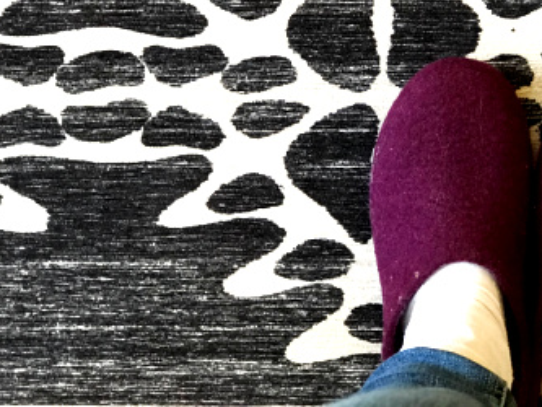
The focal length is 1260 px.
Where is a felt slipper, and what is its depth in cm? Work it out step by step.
Location: (451, 189)
Opposite edges: (454, 59), (513, 388)
Span in the image = √((513 − 454)² + (388 − 59)²) = 334 px
Actual span ≈ 22.0 cm
Distance from the camera = focal length × actual span ÷ span in the image = 1260 × 22.0 ÷ 334 = 83.0 cm
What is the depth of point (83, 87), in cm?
84.6
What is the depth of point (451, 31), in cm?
84.0
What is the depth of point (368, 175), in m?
0.847
